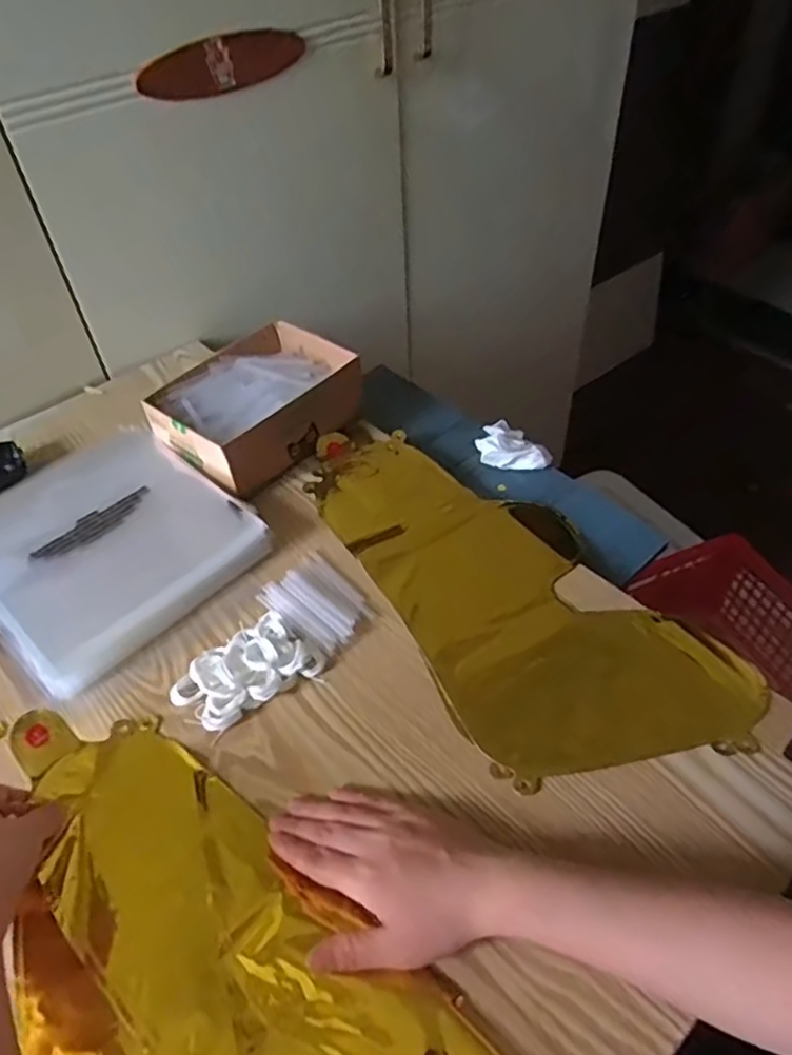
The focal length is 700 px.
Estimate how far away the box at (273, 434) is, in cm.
70.4
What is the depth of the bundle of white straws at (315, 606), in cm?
57.4
